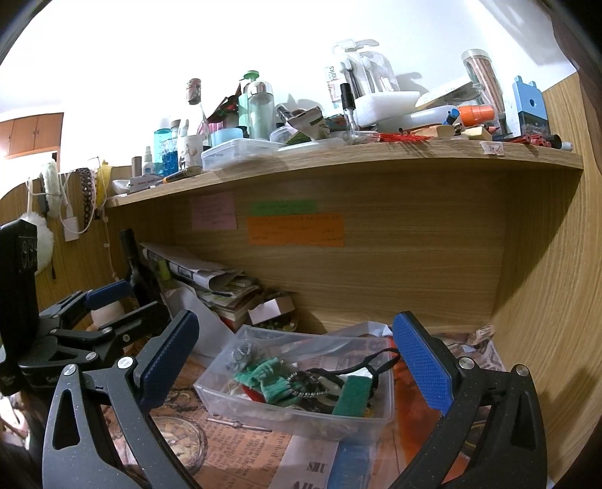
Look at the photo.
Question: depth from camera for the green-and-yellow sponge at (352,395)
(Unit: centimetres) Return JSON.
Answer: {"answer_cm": 23.3}

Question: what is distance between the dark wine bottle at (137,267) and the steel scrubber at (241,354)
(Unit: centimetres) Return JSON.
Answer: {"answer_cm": 25.8}

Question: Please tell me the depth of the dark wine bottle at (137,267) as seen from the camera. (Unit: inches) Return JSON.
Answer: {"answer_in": 14.6}

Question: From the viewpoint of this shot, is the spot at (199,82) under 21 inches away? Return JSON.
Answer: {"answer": true}

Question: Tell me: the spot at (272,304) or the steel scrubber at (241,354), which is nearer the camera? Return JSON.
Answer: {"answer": "steel scrubber at (241,354)"}

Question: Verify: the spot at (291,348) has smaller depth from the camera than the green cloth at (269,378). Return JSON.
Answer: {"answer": false}

